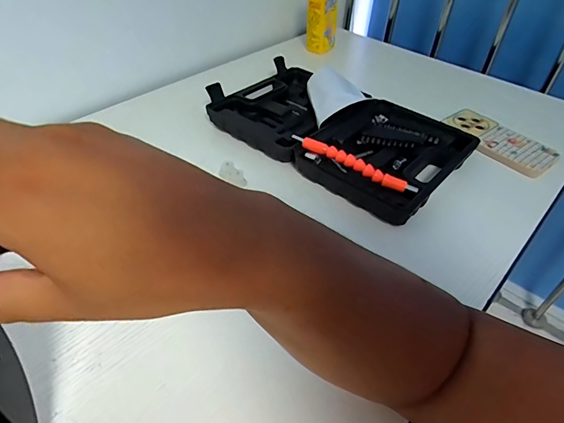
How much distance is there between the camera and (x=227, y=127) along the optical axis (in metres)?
0.578

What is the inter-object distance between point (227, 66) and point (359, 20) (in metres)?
0.485

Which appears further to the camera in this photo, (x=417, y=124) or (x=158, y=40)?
(x=158, y=40)

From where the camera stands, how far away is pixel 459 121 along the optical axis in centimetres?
62.0

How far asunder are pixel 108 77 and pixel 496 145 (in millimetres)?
1432

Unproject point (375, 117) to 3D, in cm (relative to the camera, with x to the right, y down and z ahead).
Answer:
(14.0, -14.1, 59.2)

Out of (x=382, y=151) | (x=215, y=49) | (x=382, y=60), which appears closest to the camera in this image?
(x=382, y=151)

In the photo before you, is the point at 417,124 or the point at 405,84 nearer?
the point at 417,124

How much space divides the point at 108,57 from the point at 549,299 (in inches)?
64.34

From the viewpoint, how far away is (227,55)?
1.377 metres

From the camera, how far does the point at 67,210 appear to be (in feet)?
0.383

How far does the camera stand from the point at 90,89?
1.468m

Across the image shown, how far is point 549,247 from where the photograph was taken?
0.984 meters

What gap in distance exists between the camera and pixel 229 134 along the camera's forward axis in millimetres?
586

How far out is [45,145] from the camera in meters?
0.124

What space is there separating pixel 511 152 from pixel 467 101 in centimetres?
34.8

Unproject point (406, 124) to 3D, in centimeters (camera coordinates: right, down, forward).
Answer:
(18.7, -13.0, 59.0)

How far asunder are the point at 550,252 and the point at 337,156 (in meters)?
0.814

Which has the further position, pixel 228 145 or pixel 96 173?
pixel 228 145

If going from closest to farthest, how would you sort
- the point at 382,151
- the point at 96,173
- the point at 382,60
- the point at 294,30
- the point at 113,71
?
1. the point at 96,173
2. the point at 382,151
3. the point at 382,60
4. the point at 294,30
5. the point at 113,71

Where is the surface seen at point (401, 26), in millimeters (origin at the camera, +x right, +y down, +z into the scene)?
(290, -449, 957)

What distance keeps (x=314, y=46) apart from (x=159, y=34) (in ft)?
2.549

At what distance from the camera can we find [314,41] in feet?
2.720
